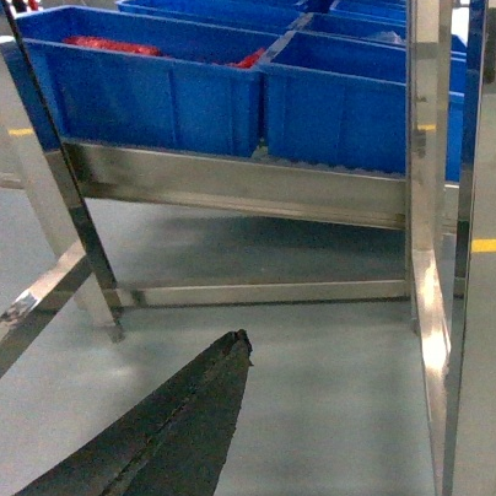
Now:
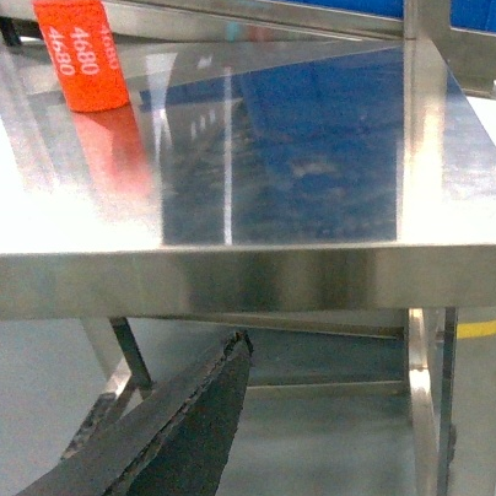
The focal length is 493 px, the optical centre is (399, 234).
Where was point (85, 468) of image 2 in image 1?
on the gripper
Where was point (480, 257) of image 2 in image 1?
out of view
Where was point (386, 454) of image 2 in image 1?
[384, 356]
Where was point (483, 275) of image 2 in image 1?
out of view
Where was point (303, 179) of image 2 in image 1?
out of view
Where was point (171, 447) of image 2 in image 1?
on the gripper
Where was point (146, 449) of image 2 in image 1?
on the gripper
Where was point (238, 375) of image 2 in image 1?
on the gripper
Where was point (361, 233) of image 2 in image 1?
out of view
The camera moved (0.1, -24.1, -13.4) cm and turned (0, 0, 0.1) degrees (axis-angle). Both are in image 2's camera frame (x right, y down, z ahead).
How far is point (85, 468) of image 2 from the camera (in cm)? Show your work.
Same point in image 1: it moves with the camera, so can't triangulate
Depth ≈ 6.7 cm
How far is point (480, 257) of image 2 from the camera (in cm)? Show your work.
Same point in image 1: out of view, so can't triangulate
Depth ≈ 23.8 cm
